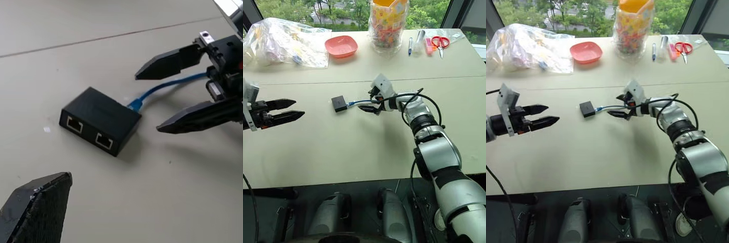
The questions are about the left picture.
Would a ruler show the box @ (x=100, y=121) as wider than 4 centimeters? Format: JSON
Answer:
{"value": true}
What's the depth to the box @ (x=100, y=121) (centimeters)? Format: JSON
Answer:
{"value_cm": 22.3}
